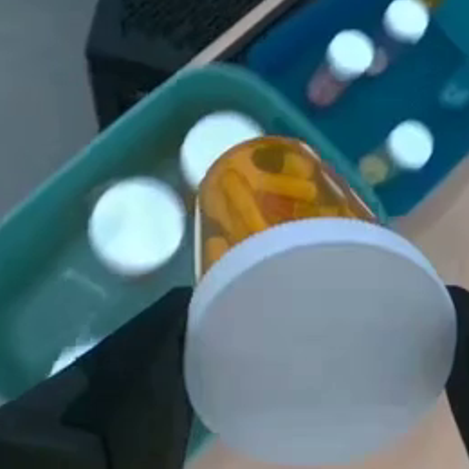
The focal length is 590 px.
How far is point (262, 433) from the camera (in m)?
0.10
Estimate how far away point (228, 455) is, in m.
0.34
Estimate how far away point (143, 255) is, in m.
0.28
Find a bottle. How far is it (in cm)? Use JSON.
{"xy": [349, 56], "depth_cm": 33.6}
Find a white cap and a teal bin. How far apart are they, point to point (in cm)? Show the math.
White cap: at (137, 224), depth ≈ 28.4 cm
Teal bin: at (29, 300), depth ≈ 32.6 cm
Difference across the image ≈ 8.2 cm
Depth difference = 32.6 - 28.4 = 4.2 cm
Straight-line distance = sqrt(difference across the image^2 + depth difference^2) = sqrt(8.2^2 + 4.2^2) = 9.2 cm
